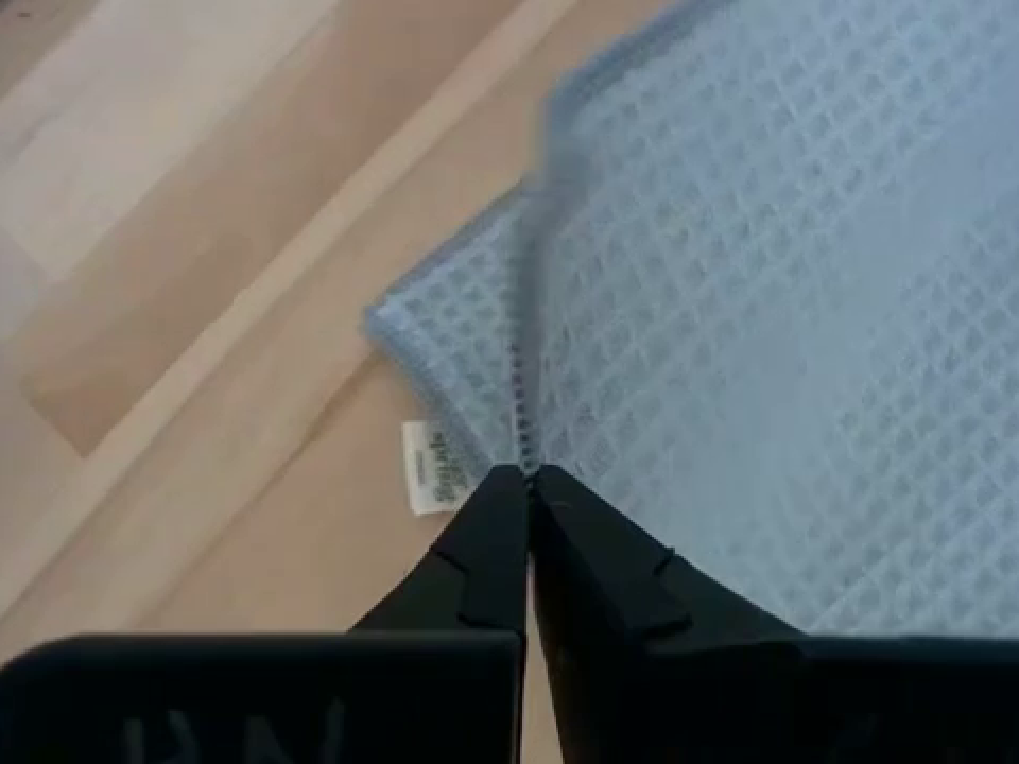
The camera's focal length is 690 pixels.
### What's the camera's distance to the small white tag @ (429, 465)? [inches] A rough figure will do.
That's 7 inches.

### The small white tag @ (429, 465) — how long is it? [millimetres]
My estimate is 24 millimetres.

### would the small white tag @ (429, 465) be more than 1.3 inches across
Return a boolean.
false

